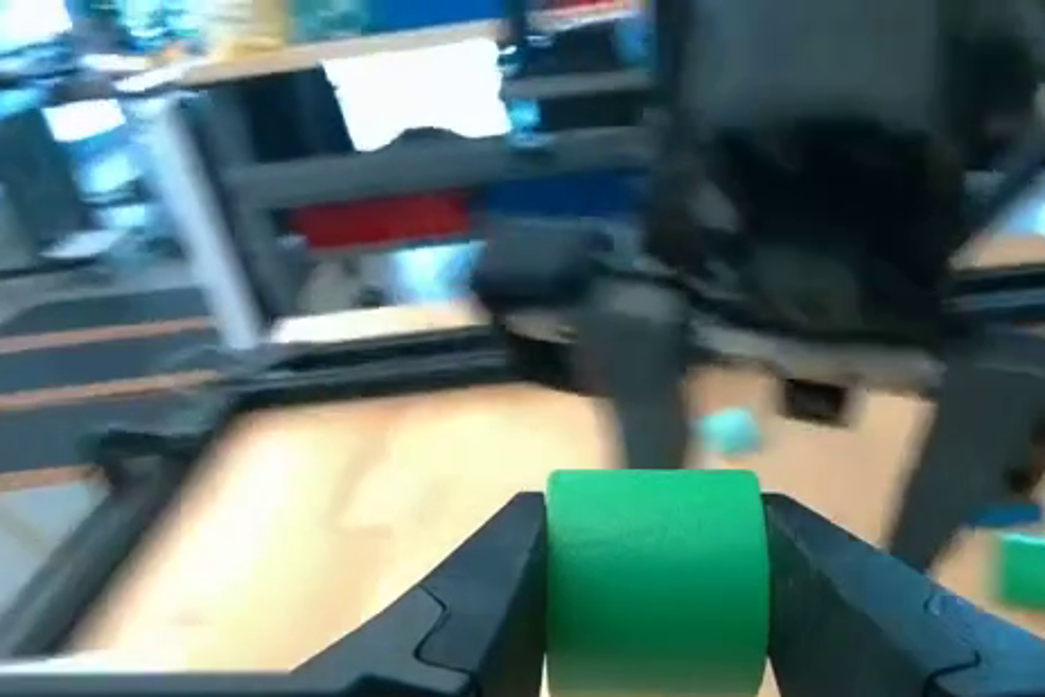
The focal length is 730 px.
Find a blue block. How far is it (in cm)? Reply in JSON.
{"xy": [730, 431], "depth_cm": 45.8}
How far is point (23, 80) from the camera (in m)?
3.157
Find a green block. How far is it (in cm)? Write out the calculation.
Position in the image: (1037, 560)
Edges: (1032, 607), (1038, 537)
Span in pixels = sqrt((1038 - 1032)**2 + (607 - 537)**2) = 70 px
Real span ~ 3.2 cm
Distance from the camera = focal length * real span / span in pixels = 730 * 3.2 / 70 = 33.4 cm
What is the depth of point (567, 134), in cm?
101.1
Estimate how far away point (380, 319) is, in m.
0.673
